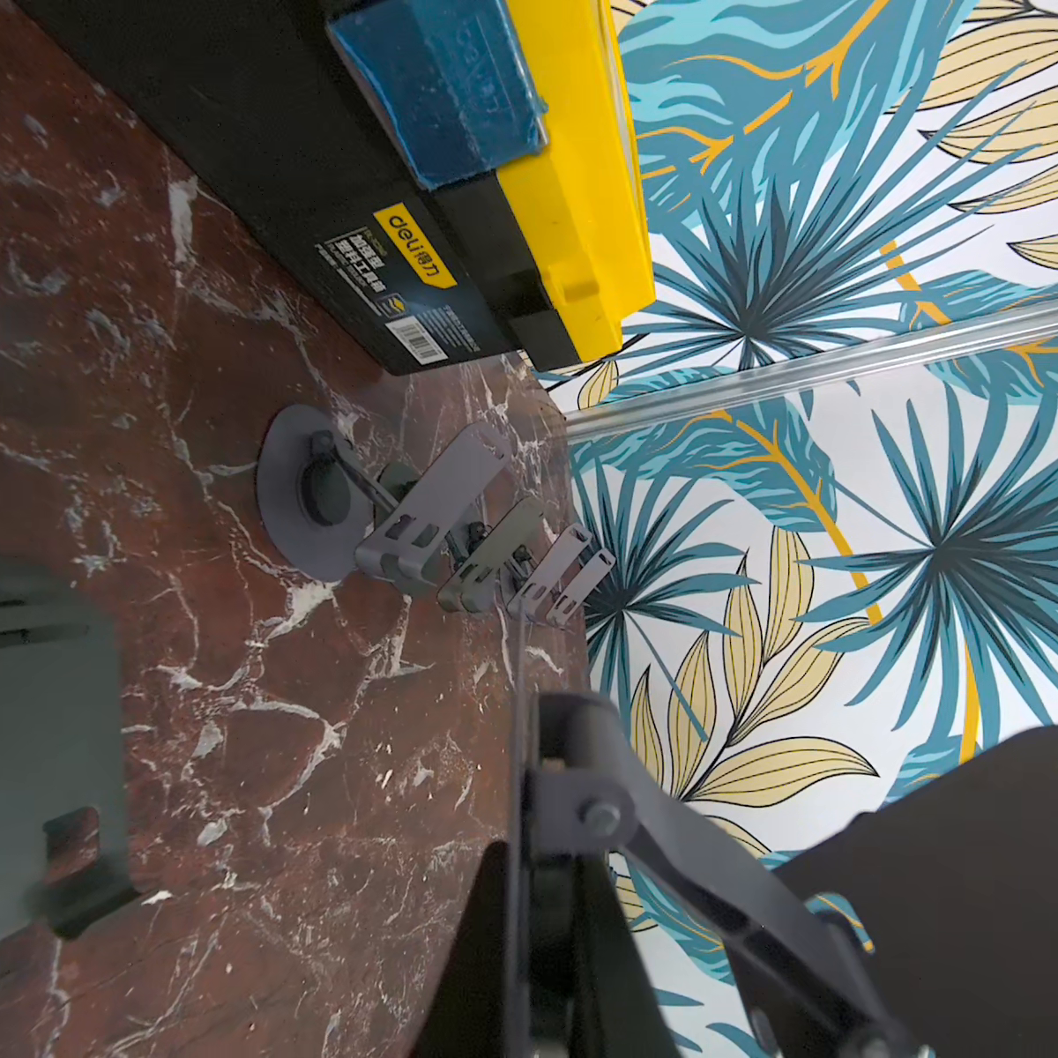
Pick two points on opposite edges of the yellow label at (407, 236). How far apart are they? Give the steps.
True size: about 4.9 cm
Endpoints: (386, 208), (446, 288)
Size in pixels = sqrt((446 - 386)^2 + (288 - 208)^2) = 100 px
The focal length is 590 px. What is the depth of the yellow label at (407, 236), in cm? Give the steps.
Distance from the camera = focal length * true size / size in pixels = 590 * 4.9 / 100 = 28.9 cm
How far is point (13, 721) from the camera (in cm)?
15.3
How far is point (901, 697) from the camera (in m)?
0.722
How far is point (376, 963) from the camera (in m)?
0.302
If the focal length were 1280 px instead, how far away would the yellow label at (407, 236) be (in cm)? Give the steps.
Distance from the camera = focal length * true size / size in pixels = 1280 * 4.9 / 100 = 62.7 cm
